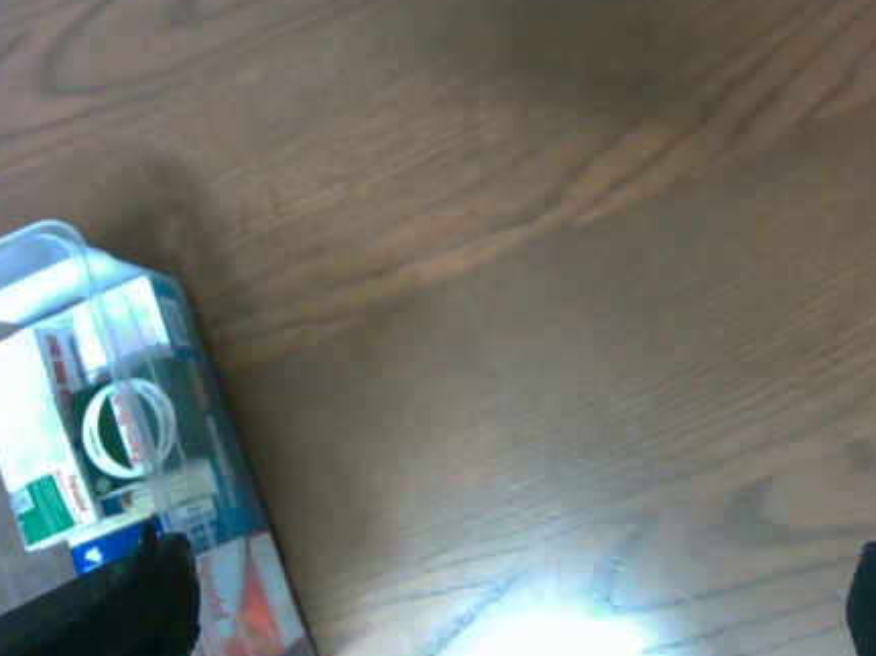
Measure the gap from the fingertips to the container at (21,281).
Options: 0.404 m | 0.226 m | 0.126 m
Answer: 0.404 m
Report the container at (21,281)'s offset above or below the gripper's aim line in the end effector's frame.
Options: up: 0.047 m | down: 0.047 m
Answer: down: 0.047 m
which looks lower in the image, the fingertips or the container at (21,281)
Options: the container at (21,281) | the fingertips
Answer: the fingertips
